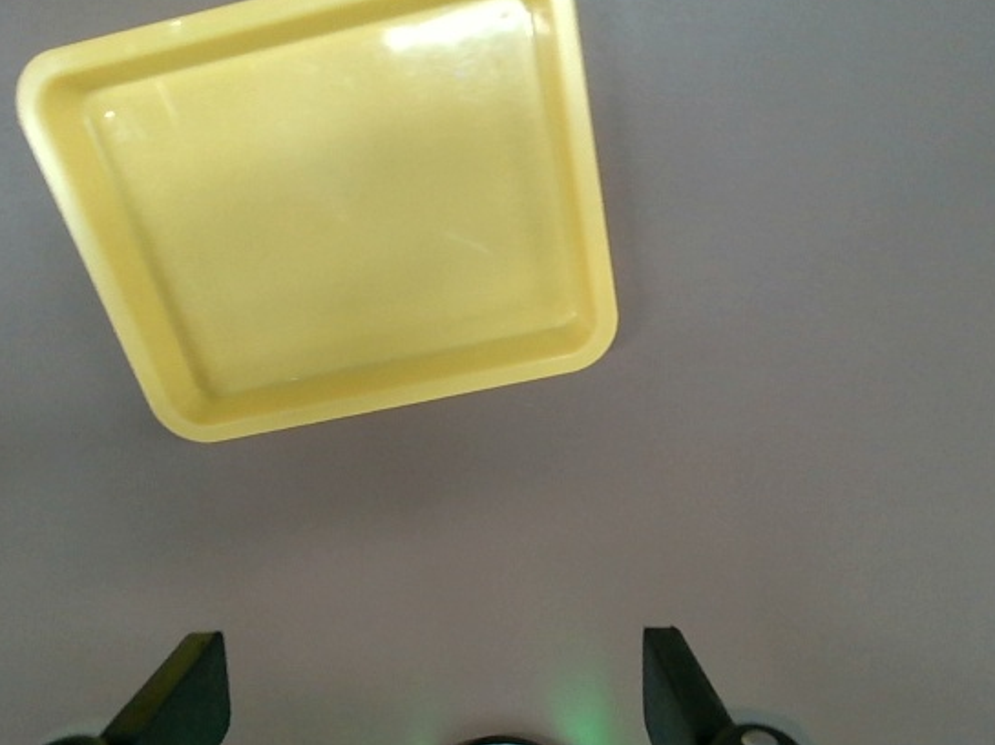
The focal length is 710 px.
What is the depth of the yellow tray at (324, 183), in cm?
45.4
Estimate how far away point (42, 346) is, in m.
0.51
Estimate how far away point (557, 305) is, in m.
0.50
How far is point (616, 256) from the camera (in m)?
0.48
